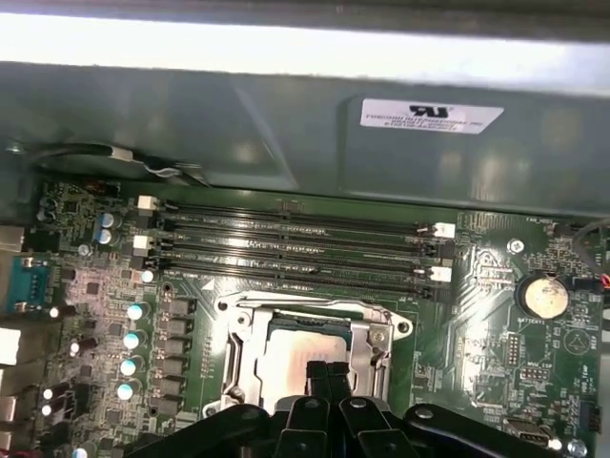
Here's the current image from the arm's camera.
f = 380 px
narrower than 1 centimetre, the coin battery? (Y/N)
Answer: N.
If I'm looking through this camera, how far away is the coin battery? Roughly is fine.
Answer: 18 centimetres.
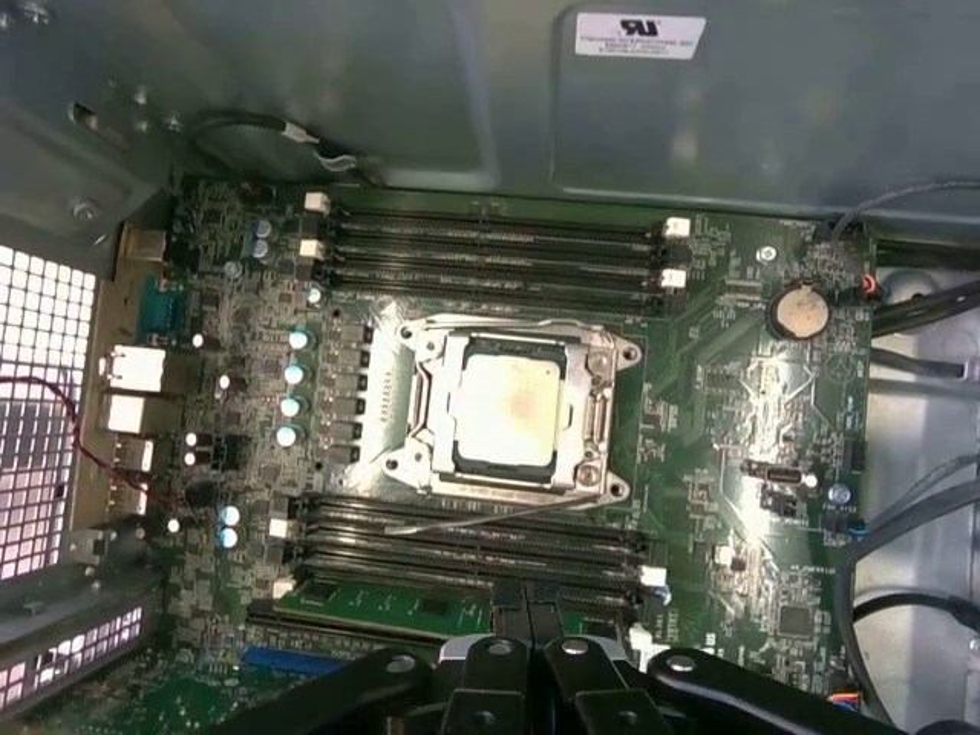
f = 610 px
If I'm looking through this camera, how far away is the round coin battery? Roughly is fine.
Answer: 24 centimetres.
